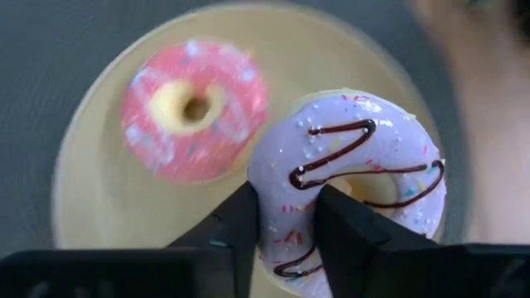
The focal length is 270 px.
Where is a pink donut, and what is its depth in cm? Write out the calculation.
Location: (188, 152)
Opposite edges: (150, 168), (235, 48)
Span in the image = √((235 - 150)² + (168 - 48)²) = 147 px
Real span ≈ 7.7 cm
Depth = focal length · real span / span in the image = 270 · 7.7 / 147 = 14.1 cm
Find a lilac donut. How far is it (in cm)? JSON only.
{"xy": [350, 132], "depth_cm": 8.4}
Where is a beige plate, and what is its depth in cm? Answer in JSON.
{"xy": [120, 209], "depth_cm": 15.0}
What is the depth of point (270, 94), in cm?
16.2
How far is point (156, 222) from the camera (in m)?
0.15
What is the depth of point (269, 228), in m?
0.09
